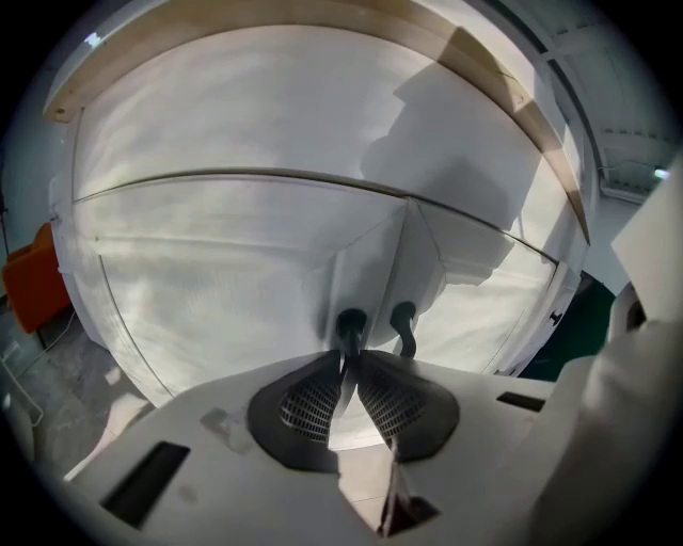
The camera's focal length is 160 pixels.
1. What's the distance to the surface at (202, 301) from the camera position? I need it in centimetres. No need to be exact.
8cm
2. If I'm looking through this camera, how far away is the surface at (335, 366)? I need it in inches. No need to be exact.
4in
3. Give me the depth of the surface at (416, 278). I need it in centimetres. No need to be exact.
9cm
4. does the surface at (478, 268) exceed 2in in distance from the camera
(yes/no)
Yes
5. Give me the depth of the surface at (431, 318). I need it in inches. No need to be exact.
4in
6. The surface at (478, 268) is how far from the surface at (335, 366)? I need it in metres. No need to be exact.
0.12m
